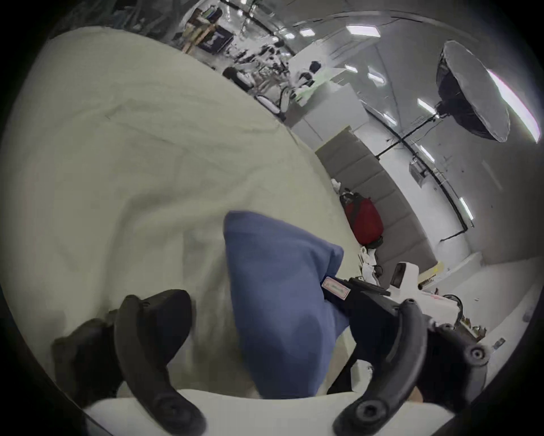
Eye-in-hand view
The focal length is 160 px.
Relative to the camera, the spot at <213, 116> sits at a depth of 0.270 metres.
The distance of the spot at <227, 206> from the spot at <158, 220> is about 0.084 metres.
The estimated depth of the spot at <324, 151> from the camera is 1.135 metres.
Measured point to point, the spot at <324, 151> and the spot at <375, 100> are 8.062 metres apart.
The nearer to the camera, of the spot at <305, 169> and the spot at <158, 220>, is the spot at <158, 220>.
The spot at <227, 206> appears at a camera distance of 0.181 metres.
Depth comparison of the spot at <412, 244> and the spot at <375, 100>: the farther is the spot at <375, 100>.
